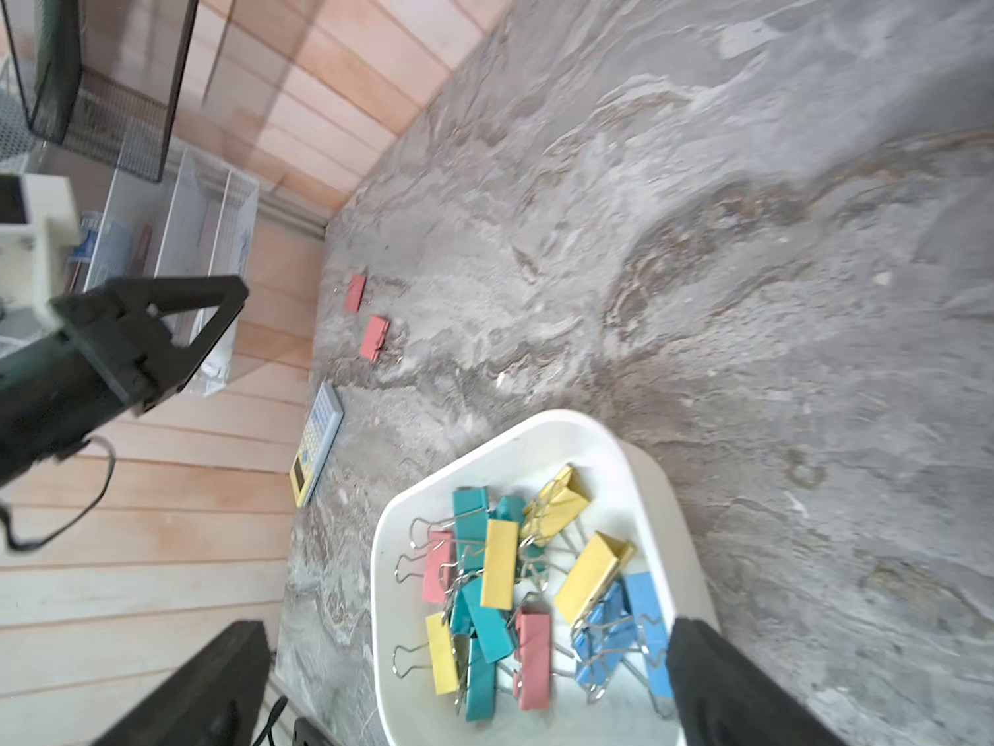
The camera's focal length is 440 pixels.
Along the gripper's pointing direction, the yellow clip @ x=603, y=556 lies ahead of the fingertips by 121 mm.
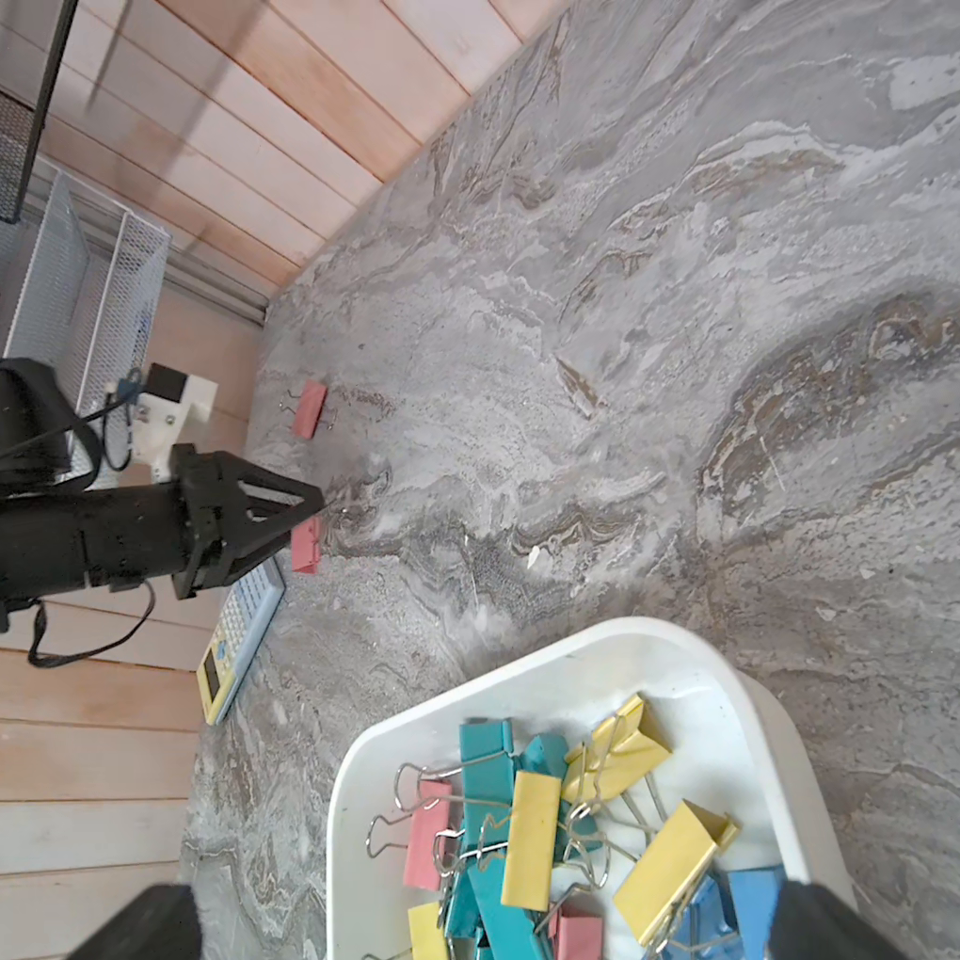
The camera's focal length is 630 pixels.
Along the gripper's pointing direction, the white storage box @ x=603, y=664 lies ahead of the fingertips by 148 mm.
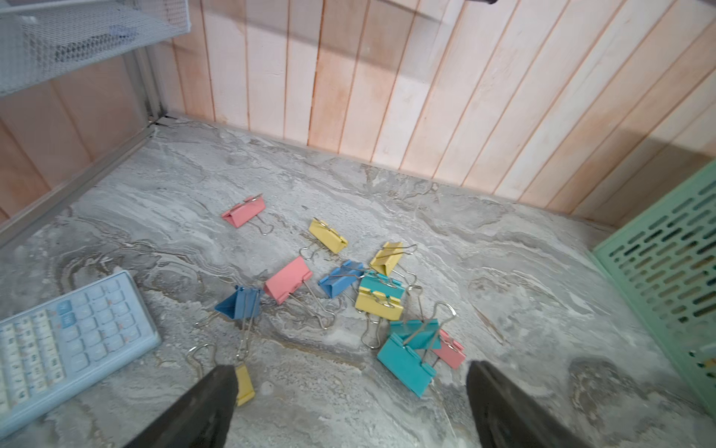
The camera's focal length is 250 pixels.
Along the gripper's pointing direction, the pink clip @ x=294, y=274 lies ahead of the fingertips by 162 mm.
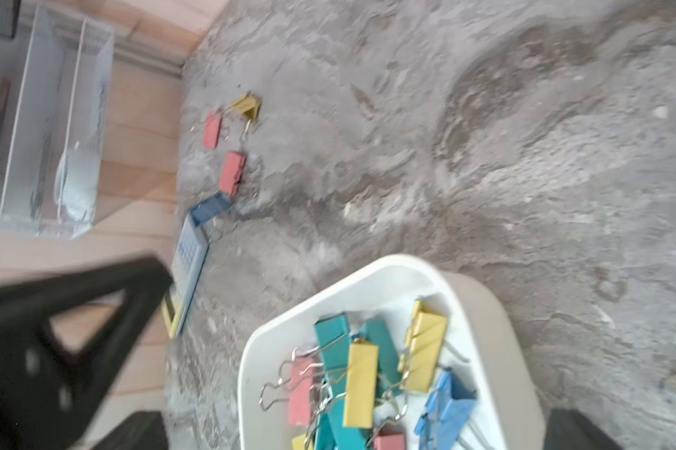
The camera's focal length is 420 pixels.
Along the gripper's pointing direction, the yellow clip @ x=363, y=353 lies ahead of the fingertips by 156 mm.
